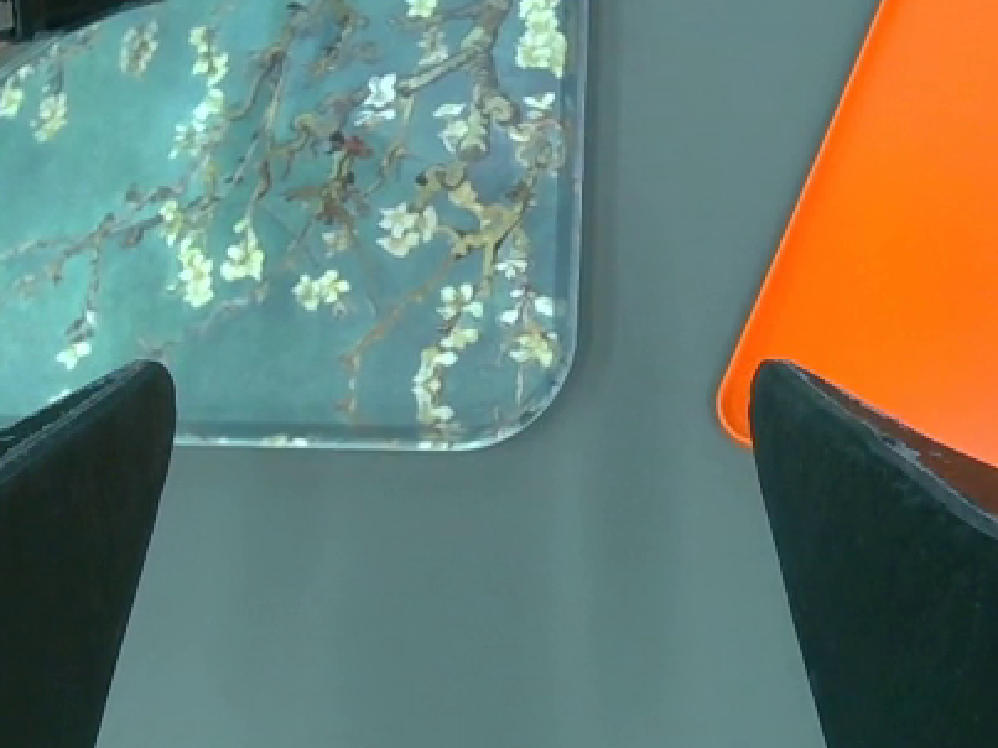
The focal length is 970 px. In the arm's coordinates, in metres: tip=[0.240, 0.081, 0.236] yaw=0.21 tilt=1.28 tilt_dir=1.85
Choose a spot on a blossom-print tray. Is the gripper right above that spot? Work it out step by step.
Blossom-print tray: pixel (293, 179)
Going straight down, the gripper lands at: (609, 542)
Offset right in the picture ≈ -0.131 m
Offset up in the picture ≈ 0.157 m
Picture right, in the arm's axes = (cos(yaw), sin(yaw)) = (cos(0.21), sin(0.21)) = (0.978, 0.208)
Picture up, in the arm's axes = (-sin(yaw), cos(yaw)) = (-0.208, 0.978)
Move = offset right × picture right + offset up × picture up = -0.131 × (0.978, 0.208) + 0.157 × (-0.208, 0.978) = (-0.161, 0.126) m
Target = tip + move = (0.240, 0.081) + (-0.161, 0.126) = (0.079, 0.207) m
Length of the move = √((-0.161)² + 0.126²) = 0.204 m
Lined up (within 0.02 m)? 0.204 ≥ 0.02, so no
